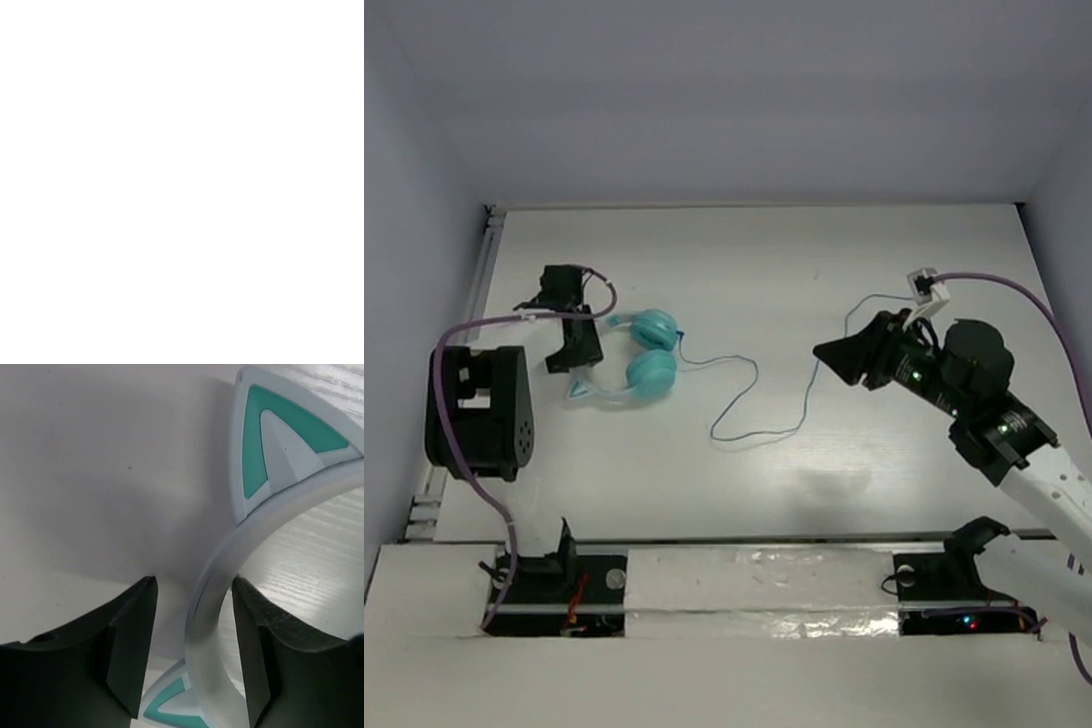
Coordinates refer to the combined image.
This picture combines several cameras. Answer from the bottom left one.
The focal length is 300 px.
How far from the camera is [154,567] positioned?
0.15 m

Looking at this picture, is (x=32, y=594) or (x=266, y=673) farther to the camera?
(x=32, y=594)

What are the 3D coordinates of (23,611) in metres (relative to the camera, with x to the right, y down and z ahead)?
(-0.087, 0.036, 0.169)

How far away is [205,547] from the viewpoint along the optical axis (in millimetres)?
141

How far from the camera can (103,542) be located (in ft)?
0.48

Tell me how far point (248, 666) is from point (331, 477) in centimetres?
6.7

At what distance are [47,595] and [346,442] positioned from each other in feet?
0.51

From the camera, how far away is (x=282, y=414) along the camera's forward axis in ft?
0.30

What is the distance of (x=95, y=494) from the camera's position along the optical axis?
0.14 metres

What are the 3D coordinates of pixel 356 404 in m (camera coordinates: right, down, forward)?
(0.068, -0.055, 0.110)

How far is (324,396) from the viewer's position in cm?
11.1

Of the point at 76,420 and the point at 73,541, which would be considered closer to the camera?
the point at 76,420

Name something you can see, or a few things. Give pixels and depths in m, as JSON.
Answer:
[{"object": "pale headband", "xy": [221, 554], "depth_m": 0.114}]

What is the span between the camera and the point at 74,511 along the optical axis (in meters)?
0.14

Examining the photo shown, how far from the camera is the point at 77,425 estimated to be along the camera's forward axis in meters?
0.13

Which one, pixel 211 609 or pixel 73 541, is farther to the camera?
pixel 73 541

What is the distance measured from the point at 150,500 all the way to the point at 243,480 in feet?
0.16

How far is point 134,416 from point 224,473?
0.04 meters
